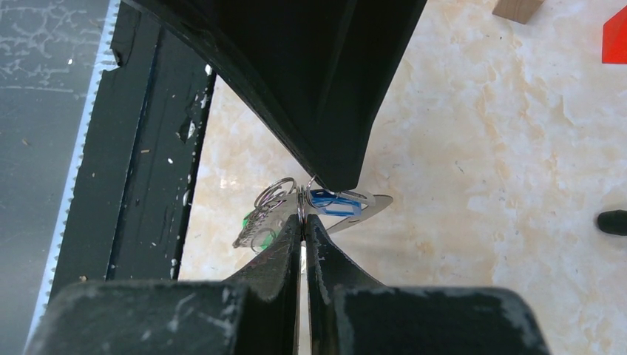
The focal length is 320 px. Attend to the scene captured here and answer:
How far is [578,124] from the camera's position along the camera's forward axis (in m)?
0.26

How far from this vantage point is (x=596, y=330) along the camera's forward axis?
0.23 meters

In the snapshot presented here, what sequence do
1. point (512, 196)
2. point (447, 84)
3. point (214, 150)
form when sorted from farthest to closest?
point (214, 150) > point (447, 84) > point (512, 196)

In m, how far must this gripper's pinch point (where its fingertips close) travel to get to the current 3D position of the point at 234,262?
0.15

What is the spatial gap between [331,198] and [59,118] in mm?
325

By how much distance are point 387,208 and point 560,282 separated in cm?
14.1

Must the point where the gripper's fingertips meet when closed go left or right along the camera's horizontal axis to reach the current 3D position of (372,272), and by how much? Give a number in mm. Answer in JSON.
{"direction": "right", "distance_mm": 52}

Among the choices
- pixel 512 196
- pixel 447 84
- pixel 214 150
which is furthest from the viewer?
pixel 214 150

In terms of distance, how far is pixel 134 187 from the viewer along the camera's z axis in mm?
300

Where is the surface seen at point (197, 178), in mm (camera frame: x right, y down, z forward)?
(-109, -1, 298)

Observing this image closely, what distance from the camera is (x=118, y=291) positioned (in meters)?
0.03

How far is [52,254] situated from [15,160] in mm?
108

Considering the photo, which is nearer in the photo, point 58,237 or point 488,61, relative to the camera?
point 488,61

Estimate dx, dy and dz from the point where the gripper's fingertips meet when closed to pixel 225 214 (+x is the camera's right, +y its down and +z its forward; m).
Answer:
(-0.076, 0.011, 0.139)

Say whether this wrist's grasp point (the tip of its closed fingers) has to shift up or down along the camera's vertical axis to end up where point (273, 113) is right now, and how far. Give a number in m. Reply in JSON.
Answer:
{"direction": "up", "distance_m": 0.040}

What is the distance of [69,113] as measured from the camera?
0.32 meters

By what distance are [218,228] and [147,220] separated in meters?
0.07

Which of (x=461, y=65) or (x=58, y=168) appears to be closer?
(x=461, y=65)

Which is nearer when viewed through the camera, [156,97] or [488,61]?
[488,61]

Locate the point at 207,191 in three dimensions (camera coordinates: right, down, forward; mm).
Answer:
(-98, 10, 293)

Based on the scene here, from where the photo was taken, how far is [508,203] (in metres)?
0.26

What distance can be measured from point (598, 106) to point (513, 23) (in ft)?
0.32

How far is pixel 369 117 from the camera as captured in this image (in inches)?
4.51

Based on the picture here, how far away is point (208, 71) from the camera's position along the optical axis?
1.017 feet

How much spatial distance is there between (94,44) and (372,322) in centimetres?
40.7

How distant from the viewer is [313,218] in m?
0.14

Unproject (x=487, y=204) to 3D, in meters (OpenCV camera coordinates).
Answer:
(0.141, 0.020, 0.258)
